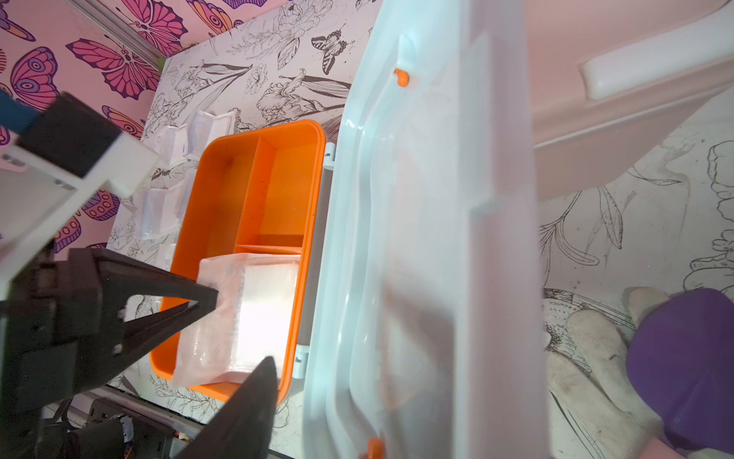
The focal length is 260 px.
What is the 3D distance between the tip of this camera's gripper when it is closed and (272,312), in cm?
13.5

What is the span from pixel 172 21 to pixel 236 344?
2.546 feet

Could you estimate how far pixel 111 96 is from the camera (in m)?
0.641

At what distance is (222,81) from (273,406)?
2.086 feet

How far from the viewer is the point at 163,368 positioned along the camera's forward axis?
0.730 feet

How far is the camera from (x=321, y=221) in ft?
0.669

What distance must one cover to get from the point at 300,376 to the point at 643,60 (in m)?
0.248

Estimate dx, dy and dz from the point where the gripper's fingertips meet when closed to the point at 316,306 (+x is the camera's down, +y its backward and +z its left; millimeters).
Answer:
(1, -82, 31)

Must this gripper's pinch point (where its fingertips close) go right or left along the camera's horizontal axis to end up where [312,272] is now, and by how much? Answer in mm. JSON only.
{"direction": "left", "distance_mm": 37}

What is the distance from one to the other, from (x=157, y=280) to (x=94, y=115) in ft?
0.294

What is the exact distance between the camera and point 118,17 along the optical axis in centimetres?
63.1

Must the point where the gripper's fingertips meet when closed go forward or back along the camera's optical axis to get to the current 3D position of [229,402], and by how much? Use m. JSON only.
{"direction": "back", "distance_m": 0.023}

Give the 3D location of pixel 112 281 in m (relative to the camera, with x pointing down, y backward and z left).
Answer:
(0.028, -0.135, 0.130)

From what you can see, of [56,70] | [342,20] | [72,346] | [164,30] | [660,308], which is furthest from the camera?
[164,30]

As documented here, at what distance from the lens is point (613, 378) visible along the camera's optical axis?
0.201 metres

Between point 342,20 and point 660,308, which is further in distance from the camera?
point 342,20

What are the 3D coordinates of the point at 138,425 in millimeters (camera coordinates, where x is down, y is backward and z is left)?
(273, -376, 323)

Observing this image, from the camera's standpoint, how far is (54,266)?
0.428ft

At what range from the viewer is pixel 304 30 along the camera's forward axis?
485 millimetres

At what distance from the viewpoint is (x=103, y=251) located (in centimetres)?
15.8

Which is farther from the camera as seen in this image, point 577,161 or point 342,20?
point 342,20

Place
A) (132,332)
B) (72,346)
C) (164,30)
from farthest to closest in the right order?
(164,30), (132,332), (72,346)

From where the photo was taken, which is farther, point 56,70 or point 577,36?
point 56,70

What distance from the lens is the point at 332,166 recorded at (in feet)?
0.688

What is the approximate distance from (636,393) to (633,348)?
3.1cm

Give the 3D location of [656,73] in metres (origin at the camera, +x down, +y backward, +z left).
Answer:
(-0.066, -0.119, -0.138)
